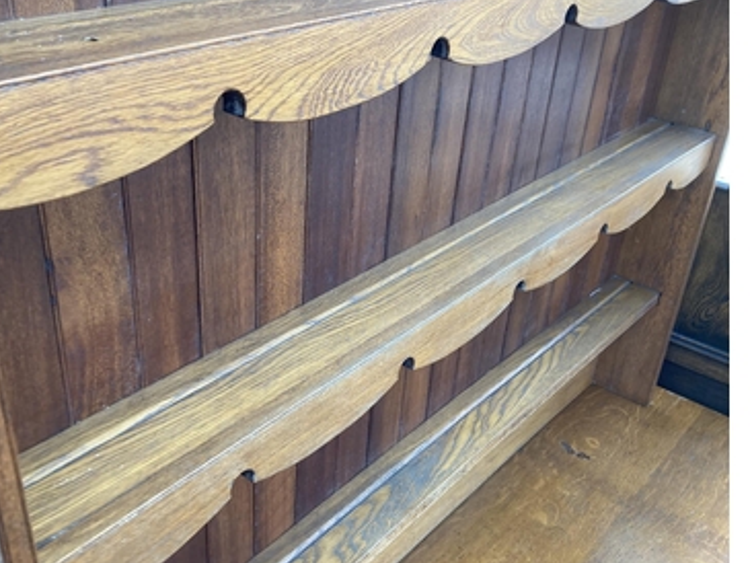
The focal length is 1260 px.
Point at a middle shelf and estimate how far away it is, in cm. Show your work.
Position in the image: (317, 368)
Edges: (40, 547), (705, 134)
Apparent span = √((705 - 40)² + (547 - 134)²) = 783 px
Actual span ≈ 92.0 cm
Depth = focal length · actual span / apparent span = 1260 · 92.0 / 783 = 148.0 cm
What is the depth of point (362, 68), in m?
1.249
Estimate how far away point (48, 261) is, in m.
1.261
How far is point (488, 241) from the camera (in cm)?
182.9
